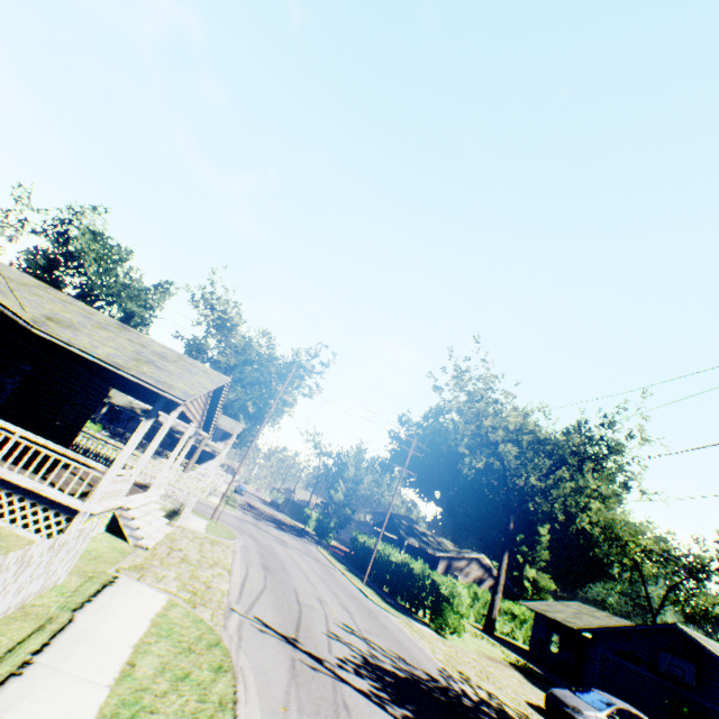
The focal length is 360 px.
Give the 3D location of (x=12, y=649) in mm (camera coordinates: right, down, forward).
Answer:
(-4873, 4083, 5055)

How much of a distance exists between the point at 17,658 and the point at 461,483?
7093 centimetres

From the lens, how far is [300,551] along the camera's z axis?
29.1m

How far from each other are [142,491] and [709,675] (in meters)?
28.0

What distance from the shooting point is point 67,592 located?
7.25m

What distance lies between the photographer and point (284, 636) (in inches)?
398

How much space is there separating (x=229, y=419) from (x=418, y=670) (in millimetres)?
50812

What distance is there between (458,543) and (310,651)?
2993 inches

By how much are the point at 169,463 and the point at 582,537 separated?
69.5 metres

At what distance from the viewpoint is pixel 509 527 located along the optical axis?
37.2 meters

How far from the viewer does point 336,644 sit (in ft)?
37.5

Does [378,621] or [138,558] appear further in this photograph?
[378,621]

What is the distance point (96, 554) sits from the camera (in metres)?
9.74

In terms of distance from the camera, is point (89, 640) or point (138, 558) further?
point (138, 558)

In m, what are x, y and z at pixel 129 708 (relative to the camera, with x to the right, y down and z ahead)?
(-3.13, 4.75, 4.90)

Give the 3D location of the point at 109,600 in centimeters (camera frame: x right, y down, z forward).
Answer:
(-518, 500, 746)

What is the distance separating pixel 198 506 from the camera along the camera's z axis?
90.0 feet

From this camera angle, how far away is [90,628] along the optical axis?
20.5ft

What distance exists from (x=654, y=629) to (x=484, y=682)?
40.3 feet

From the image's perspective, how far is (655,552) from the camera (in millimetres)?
43438

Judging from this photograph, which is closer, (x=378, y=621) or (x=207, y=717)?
(x=207, y=717)

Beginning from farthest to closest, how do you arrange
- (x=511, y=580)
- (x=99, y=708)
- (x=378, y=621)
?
(x=511, y=580) → (x=378, y=621) → (x=99, y=708)

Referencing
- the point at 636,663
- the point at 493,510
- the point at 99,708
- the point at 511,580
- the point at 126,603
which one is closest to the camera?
the point at 99,708
